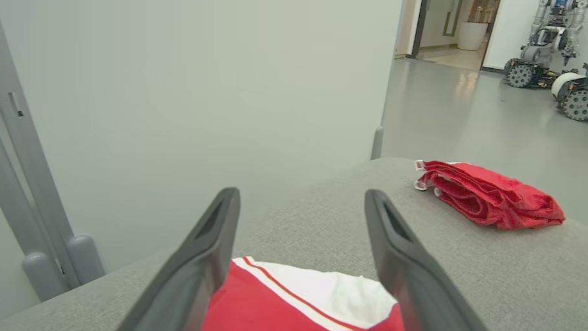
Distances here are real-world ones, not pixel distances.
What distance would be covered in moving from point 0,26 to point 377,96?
90.0cm

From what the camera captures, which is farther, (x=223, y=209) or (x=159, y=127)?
(x=159, y=127)

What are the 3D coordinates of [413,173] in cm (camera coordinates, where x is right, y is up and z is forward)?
(21.6, -1.5, 56.6)

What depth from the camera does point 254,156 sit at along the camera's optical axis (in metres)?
0.753

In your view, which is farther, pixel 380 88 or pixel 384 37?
pixel 380 88

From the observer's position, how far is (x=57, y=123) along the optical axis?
1.537ft

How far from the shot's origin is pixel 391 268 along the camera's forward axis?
0.082m

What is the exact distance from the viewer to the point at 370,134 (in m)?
1.072

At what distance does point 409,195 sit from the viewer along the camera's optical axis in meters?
0.488

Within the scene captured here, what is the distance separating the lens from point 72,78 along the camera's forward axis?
0.462m

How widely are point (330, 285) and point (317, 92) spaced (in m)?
0.652

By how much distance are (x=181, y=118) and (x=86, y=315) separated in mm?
400

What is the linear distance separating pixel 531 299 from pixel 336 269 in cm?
20.0

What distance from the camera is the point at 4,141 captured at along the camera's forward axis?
1.419 ft

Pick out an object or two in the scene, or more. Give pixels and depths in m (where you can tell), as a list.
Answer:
- grey metal strut (8, 121): 0.428 m
- doorway (456, 11)

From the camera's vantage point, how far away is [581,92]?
2317 millimetres

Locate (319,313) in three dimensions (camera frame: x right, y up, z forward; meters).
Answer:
(0.018, -0.099, 0.205)

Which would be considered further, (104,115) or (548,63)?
(548,63)
